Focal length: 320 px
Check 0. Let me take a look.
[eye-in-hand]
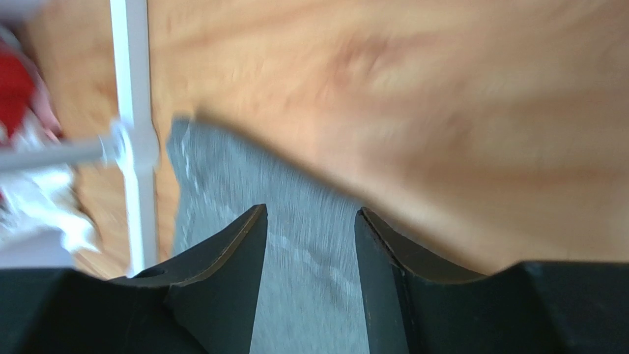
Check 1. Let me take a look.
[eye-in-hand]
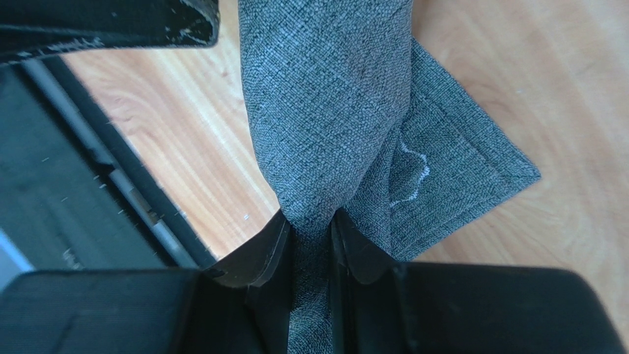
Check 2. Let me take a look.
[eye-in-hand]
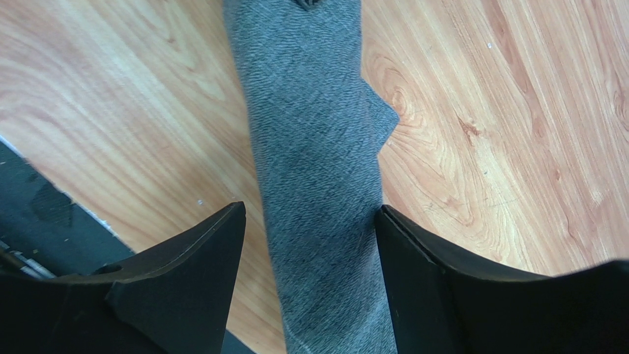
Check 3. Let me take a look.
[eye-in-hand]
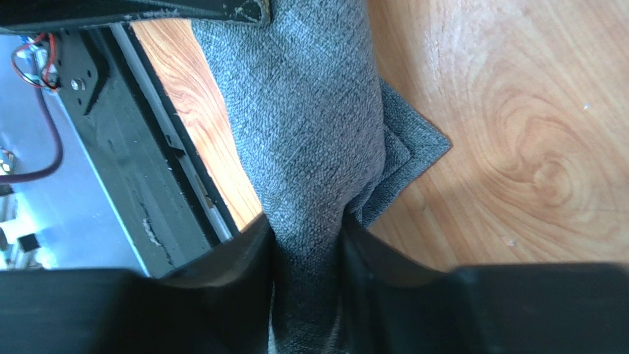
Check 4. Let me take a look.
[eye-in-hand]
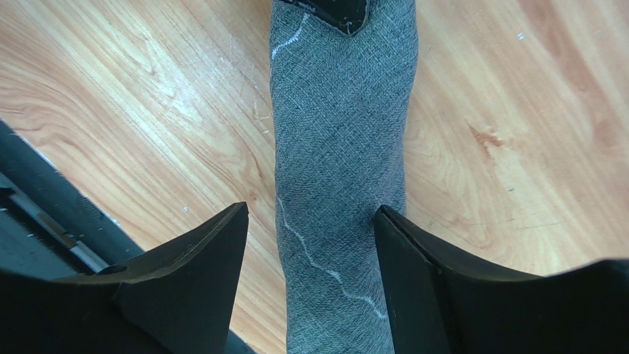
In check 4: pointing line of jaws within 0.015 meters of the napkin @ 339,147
No.

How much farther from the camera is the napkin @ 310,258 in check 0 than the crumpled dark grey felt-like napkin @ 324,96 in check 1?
0.115 meters.

